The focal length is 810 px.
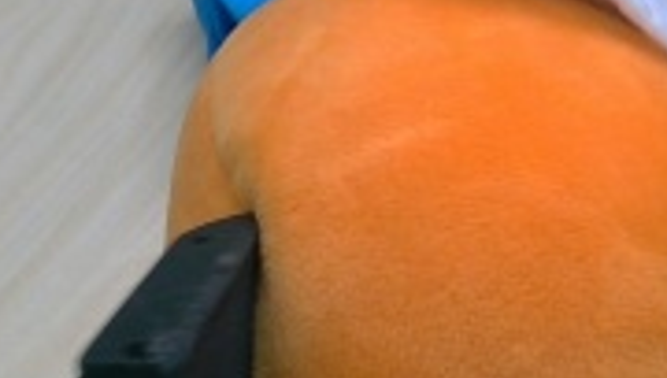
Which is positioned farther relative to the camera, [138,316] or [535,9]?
[535,9]

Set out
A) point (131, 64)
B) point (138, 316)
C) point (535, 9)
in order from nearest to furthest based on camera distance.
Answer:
point (138, 316), point (535, 9), point (131, 64)

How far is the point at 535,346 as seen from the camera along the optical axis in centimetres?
7.3

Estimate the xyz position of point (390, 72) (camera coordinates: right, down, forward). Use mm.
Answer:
(7, -13, 87)

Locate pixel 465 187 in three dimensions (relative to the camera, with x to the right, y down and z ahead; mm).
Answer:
(13, 0, 78)

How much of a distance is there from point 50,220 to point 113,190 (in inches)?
0.86

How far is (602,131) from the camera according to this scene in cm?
8.2

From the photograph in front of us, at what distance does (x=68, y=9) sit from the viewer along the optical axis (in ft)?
1.232

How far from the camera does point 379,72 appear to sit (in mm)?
88

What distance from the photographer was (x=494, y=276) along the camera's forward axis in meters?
0.075

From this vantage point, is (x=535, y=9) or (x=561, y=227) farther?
(x=535, y=9)

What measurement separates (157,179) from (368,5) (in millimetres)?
198

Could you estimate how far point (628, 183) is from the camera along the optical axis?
0.260 feet

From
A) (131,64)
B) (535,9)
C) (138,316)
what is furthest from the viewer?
(131,64)

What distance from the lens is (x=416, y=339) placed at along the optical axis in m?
0.074

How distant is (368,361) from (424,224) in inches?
0.55

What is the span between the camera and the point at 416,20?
0.312ft

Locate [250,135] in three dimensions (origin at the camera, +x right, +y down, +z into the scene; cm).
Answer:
(-0.9, -0.6, 9.2)

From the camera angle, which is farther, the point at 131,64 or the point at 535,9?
the point at 131,64

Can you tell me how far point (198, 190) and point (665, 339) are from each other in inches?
2.25

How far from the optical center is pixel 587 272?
7.5 centimetres

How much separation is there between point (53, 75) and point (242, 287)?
11.20 inches
